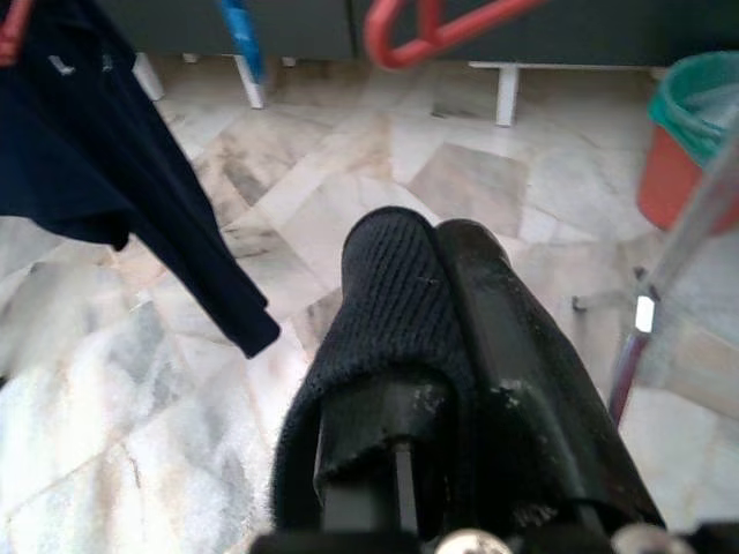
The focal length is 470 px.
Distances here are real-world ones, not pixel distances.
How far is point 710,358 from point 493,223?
0.453 meters

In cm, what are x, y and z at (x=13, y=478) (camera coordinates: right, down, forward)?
(-62.0, 35.8, 80.5)

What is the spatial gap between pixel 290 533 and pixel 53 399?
1037 millimetres

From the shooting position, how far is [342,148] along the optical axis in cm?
121.8

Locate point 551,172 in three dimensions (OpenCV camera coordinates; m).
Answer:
(0.414, -0.228, 1.072)

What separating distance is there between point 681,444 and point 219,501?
0.718 metres

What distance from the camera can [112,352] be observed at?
3.061ft

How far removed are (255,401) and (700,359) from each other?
0.763 metres

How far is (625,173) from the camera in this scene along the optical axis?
1.042 meters

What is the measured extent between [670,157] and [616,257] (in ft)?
0.667

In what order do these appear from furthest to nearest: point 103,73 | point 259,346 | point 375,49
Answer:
point 259,346 > point 103,73 > point 375,49

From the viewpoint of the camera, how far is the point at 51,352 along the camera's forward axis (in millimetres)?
952

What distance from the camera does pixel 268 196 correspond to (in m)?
1.142

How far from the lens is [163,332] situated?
945mm

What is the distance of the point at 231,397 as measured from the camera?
0.843 metres

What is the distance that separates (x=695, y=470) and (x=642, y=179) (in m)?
0.562

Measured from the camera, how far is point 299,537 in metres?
0.063

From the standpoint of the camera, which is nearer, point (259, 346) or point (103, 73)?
point (103, 73)

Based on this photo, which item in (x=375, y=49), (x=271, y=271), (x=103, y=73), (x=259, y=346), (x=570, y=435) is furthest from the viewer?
(x=271, y=271)

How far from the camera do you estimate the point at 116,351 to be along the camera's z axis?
0.934 metres

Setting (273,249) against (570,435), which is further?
(273,249)

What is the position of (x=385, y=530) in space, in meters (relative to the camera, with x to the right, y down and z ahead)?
(0.002, 0.037, 0.067)

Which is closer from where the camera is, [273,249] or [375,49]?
[375,49]
